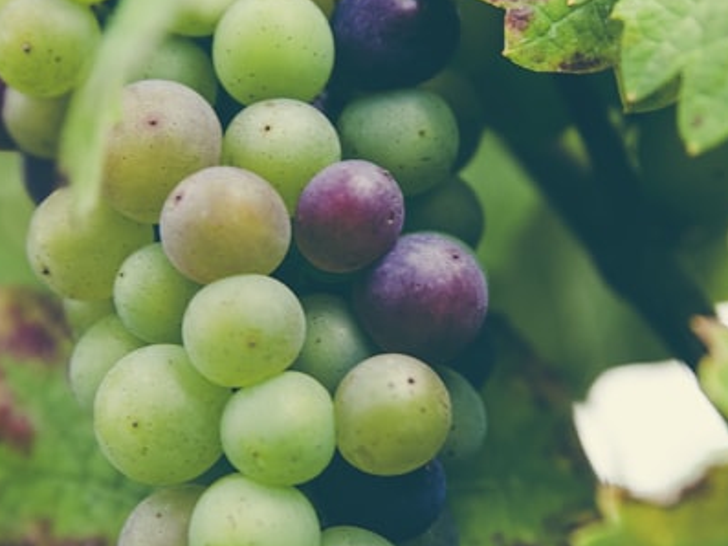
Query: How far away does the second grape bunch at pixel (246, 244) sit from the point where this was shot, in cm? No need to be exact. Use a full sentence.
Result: Seen from the camera, the second grape bunch at pixel (246, 244) lies at a depth of 27 cm.
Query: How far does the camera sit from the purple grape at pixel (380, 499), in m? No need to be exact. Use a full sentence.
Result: In this image, the depth of the purple grape at pixel (380, 499) is roughly 0.28 m.
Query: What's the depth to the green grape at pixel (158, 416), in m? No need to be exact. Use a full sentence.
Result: The green grape at pixel (158, 416) lies at roughly 0.28 m from the camera.
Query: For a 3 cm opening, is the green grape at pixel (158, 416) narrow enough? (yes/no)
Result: Yes.
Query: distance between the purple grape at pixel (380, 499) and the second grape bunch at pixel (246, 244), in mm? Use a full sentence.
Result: The distance of the purple grape at pixel (380, 499) from the second grape bunch at pixel (246, 244) is about 33 mm.
